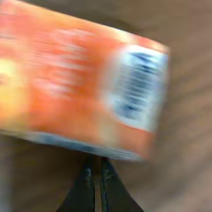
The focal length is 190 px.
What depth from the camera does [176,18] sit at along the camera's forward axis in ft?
0.390

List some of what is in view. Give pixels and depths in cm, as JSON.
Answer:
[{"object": "packet", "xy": [63, 88], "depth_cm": 7.1}]

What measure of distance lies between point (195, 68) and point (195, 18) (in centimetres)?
3.2

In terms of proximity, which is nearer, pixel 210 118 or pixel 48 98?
pixel 48 98

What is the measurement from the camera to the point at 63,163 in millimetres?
95

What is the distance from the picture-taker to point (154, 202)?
0.103 m

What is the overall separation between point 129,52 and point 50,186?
0.240 ft

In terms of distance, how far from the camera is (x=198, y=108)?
114mm

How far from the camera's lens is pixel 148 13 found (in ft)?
0.378

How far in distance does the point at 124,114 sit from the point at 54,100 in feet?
0.089

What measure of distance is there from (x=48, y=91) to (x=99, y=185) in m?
0.059

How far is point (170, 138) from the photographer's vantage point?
10.9 centimetres

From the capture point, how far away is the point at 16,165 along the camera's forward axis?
90mm

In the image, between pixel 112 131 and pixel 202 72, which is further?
pixel 202 72

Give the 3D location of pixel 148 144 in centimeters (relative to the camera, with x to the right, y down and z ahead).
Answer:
(2.3, 2.1, 10.6)

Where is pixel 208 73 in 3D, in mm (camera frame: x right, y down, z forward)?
(61, -19, 119)

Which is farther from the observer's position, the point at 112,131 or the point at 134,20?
the point at 134,20

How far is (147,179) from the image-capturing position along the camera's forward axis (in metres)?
0.103
